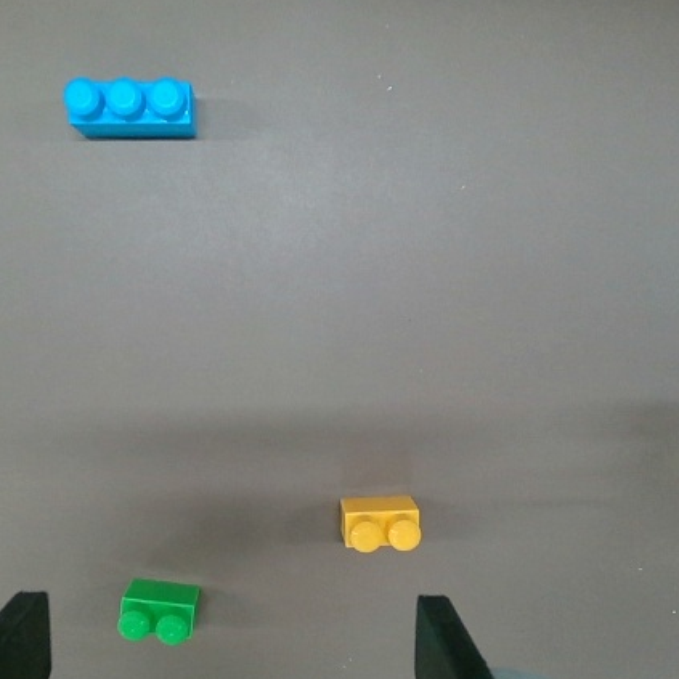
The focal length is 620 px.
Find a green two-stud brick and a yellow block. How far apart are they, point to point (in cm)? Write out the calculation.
Green two-stud brick: pixel (158, 610), depth: about 52.7 cm
Yellow block: pixel (379, 522), depth: about 51.7 cm
Difference across the image: about 20.2 cm
Depth difference = 52.7 - 51.7 = 1.0 cm
Straight-line distance = sqrt(difference across the image^2 + depth difference^2) = sqrt(20.2^2 + 1.0^2) = 20.2 cm
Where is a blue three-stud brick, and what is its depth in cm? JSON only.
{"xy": [127, 106], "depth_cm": 46.7}
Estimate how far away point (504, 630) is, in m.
0.57
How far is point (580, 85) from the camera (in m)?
0.51
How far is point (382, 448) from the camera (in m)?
0.55
